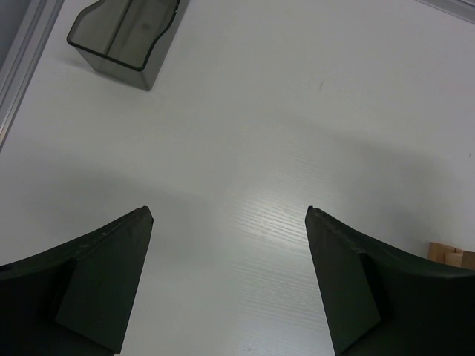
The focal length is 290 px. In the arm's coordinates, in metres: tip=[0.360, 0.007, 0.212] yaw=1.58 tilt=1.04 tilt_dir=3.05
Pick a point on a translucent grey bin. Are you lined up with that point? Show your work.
Translucent grey bin: at (122, 36)
Going straight down, the gripper lands at: (208, 221)
Offset right in the image ≈ -0.107 m
Offset up in the image ≈ 0.225 m
Image right, in the arm's axes = (cos(yaw), sin(yaw)) = (cos(1.58), sin(1.58)) = (-0.009, 1.000)
Image up, in the arm's axes = (-sin(yaw), cos(yaw)) = (-1.000, -0.009)
Move = offset right * image right + offset up * image up = -0.107 * (-0.009, 1.000) + 0.225 * (-1.000, -0.009) = (-0.224, -0.109) m
New position = tip + move = (0.360, 0.007) + (-0.224, -0.109) = (0.136, -0.102) m
Length of the move = sqrt((-0.224)^2 + (-0.109)^2) = 0.249 m
Lined up (within 0.02 m)? 0.249 >= 0.02, so no
